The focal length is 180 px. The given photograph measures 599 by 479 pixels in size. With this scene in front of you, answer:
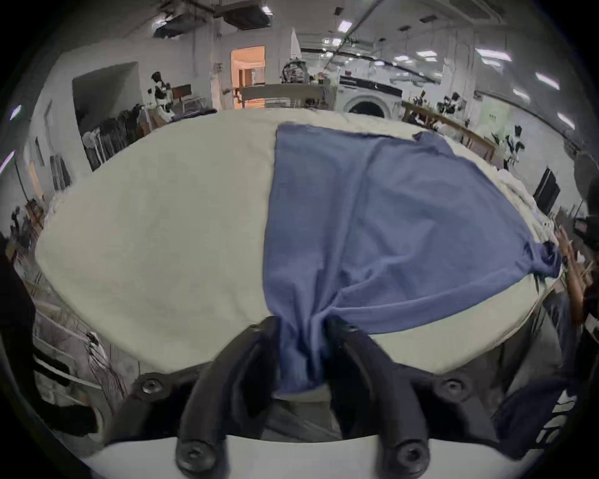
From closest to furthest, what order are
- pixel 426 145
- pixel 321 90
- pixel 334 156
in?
1. pixel 334 156
2. pixel 426 145
3. pixel 321 90

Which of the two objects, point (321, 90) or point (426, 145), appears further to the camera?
point (321, 90)

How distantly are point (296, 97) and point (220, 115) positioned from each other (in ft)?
3.346

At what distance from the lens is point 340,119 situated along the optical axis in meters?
0.584

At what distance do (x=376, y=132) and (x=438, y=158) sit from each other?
21.7cm

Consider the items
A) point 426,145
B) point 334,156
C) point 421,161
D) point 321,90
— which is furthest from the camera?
point 321,90

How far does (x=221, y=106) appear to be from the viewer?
4557mm

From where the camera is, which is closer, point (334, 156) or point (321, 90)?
point (334, 156)

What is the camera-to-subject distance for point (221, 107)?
177.97 inches

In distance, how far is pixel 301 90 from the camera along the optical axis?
1.188 meters

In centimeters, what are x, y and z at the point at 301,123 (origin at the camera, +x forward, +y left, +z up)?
(46.7, -0.4, 35.6)

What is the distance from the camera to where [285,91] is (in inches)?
47.25

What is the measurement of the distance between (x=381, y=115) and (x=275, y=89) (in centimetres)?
96.7

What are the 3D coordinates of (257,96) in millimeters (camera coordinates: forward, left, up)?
(1259, 392, 1321)

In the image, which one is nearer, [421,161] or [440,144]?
[421,161]

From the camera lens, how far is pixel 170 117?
2.265 meters

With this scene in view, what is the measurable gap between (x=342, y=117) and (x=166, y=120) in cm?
364.5

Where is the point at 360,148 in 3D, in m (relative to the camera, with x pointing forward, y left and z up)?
(0.304, -0.118, 0.178)

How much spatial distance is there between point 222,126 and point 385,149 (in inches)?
18.44

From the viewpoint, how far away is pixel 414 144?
38.6cm

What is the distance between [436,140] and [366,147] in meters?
0.389

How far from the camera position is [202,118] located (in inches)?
23.52

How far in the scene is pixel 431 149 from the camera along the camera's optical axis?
0.398 m
